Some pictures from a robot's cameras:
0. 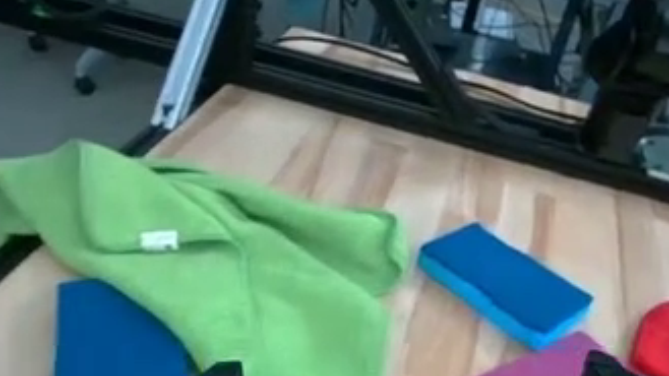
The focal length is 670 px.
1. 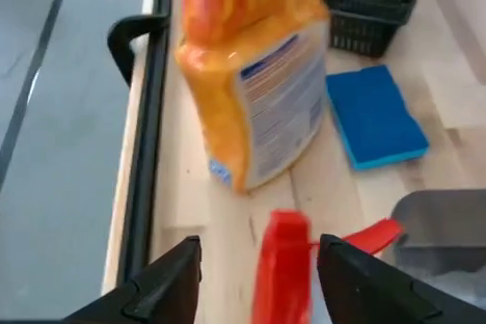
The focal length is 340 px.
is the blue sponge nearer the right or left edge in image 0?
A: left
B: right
B: right
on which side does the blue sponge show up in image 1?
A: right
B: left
A: right
